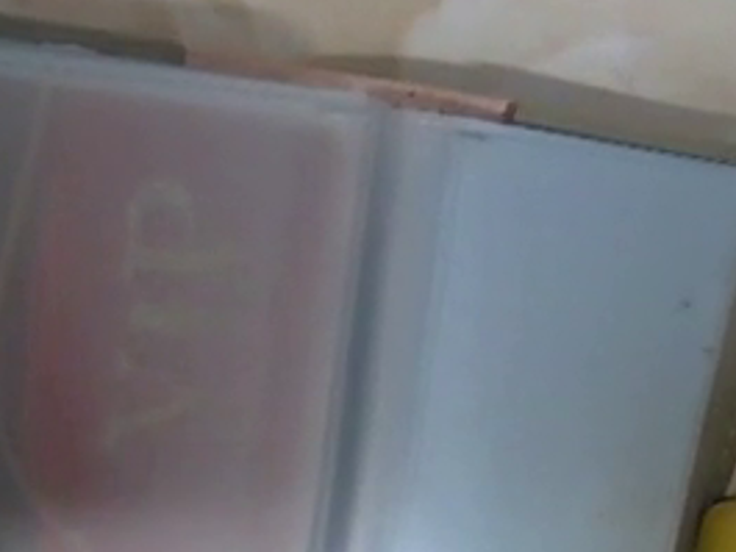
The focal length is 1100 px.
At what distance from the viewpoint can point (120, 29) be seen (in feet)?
0.404

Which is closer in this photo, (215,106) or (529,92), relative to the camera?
(215,106)

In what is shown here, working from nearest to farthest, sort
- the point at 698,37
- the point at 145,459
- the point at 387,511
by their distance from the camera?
the point at 145,459
the point at 387,511
the point at 698,37

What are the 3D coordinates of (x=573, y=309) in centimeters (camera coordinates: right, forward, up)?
(2.7, 15.5, -0.5)

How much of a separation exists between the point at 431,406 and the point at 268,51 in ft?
0.159

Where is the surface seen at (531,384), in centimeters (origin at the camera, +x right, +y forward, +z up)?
(2.1, 15.3, -1.5)

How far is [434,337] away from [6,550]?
0.196ft

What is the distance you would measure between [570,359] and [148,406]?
0.063 m

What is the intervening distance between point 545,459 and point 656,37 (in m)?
0.061

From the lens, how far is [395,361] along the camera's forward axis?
0.455ft

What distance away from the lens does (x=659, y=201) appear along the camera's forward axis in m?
0.162

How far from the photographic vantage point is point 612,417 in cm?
16.3

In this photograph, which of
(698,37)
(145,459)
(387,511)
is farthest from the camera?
(698,37)

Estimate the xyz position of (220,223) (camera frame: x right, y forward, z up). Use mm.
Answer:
(-17, 123, 6)

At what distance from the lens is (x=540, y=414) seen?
15.4 centimetres

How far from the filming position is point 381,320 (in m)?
0.137

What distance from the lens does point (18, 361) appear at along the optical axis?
0.111 meters

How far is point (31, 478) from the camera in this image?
11.3cm

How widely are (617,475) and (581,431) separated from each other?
0.012 meters

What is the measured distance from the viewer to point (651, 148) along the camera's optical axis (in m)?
0.169

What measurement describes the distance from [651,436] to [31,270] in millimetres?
98
